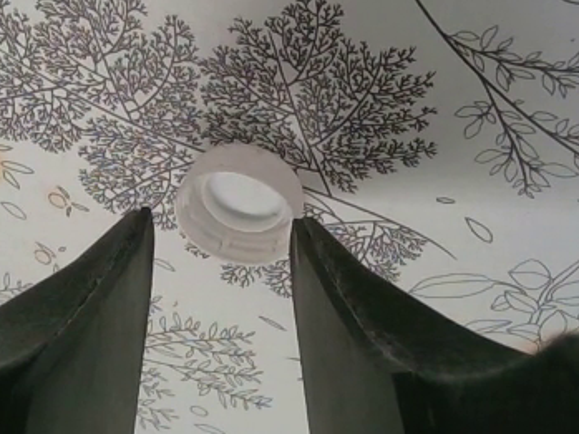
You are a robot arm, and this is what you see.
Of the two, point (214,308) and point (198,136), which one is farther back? point (214,308)
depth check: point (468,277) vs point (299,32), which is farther point (468,277)
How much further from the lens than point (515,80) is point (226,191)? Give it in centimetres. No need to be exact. 3 cm
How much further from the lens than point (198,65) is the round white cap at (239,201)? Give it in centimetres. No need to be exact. 2 cm
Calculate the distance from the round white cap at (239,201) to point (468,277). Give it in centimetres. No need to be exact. 6 cm
